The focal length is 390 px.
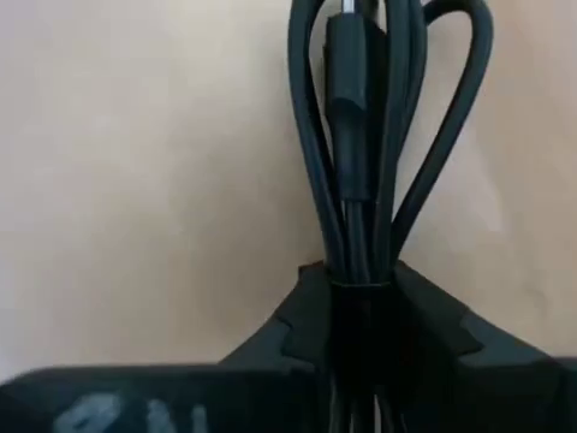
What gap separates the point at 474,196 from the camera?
9.7 cm

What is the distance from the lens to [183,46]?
0.306 ft

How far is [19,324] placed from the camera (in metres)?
0.102

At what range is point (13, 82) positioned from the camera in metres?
0.094

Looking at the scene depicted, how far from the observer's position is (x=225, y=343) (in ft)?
0.335

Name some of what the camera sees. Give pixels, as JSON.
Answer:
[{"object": "black looped cable", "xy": [361, 132]}]

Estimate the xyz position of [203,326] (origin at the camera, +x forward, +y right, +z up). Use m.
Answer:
(0.102, -0.021, -0.028)

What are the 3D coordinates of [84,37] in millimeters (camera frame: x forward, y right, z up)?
(93, -46, 41)

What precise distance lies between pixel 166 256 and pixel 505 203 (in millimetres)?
88

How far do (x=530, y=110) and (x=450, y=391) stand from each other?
0.244 feet

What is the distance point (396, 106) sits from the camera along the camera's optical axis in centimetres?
8.7

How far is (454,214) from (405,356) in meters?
0.039

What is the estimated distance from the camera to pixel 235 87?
0.094m

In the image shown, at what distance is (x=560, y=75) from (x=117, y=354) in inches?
5.26

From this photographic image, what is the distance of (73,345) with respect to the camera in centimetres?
10.2
